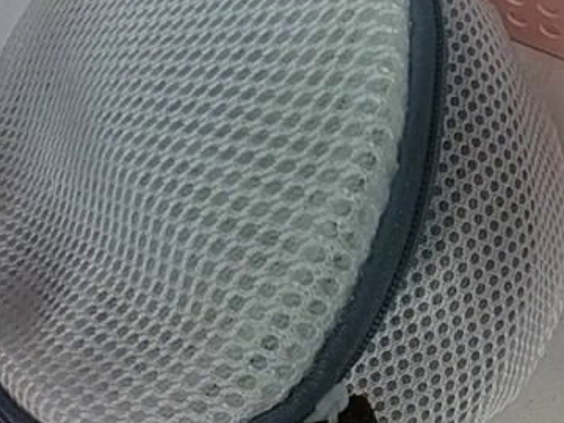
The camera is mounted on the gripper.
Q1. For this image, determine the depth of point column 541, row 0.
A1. It's about 17 cm away.

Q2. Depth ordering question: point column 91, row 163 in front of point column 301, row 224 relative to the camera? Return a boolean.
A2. False

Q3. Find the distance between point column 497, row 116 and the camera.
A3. I'd say 9 cm.

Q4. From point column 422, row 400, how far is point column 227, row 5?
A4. Straight line: 9 cm.

